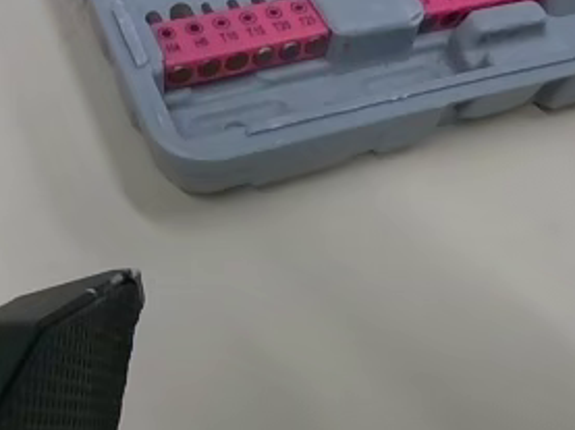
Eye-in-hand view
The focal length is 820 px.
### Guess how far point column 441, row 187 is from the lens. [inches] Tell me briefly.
8.6 inches, roughly.

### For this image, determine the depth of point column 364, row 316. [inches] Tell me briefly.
I'd say 7.6 inches.

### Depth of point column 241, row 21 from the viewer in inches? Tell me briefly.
It's 8.8 inches away.

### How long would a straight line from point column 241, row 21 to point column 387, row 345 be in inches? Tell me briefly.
It's about 3.8 inches.

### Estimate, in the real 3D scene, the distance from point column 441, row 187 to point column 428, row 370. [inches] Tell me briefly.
I'd say 2.1 inches.

